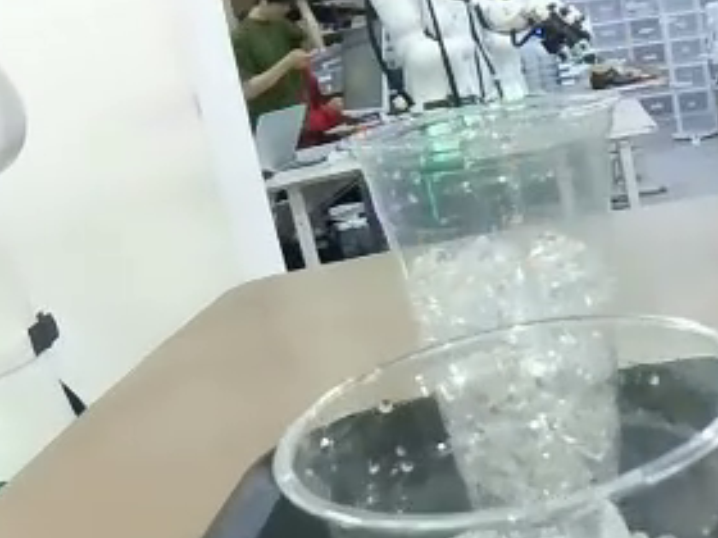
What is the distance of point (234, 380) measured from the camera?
0.598 meters

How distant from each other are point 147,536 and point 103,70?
5.149 ft

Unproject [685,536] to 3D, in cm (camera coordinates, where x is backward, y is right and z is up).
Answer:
(-13.8, 5.2, -4.2)

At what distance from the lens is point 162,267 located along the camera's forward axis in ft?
6.260

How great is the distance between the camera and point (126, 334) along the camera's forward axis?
194.8 centimetres

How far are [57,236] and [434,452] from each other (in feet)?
6.054

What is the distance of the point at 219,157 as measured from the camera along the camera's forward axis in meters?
1.874

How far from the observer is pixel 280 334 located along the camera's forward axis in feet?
2.241

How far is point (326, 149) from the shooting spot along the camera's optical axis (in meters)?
3.516

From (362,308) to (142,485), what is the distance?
0.267 meters

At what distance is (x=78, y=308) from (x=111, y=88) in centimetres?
46.7

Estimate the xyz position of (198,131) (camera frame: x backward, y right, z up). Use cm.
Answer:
(-183.5, -32.1, 27.4)

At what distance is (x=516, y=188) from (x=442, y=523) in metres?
0.162

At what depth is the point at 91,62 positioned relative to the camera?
181.4 cm

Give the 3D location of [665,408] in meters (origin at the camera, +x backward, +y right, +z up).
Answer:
(-0.178, 0.061, -0.027)

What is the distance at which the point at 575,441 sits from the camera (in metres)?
0.185

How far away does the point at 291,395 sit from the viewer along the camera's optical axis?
0.534 meters

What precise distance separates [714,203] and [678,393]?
2.065 feet
